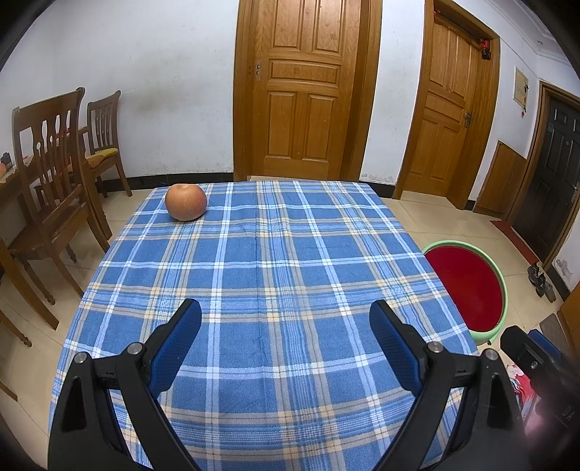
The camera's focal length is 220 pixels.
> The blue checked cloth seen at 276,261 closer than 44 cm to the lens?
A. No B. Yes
B
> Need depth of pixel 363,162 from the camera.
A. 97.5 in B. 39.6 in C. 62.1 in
C
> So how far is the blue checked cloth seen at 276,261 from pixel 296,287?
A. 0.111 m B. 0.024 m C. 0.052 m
C
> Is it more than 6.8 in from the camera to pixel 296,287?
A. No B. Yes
B
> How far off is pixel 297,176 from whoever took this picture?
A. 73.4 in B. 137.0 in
A
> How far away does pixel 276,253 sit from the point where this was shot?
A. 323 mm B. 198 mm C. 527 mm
A
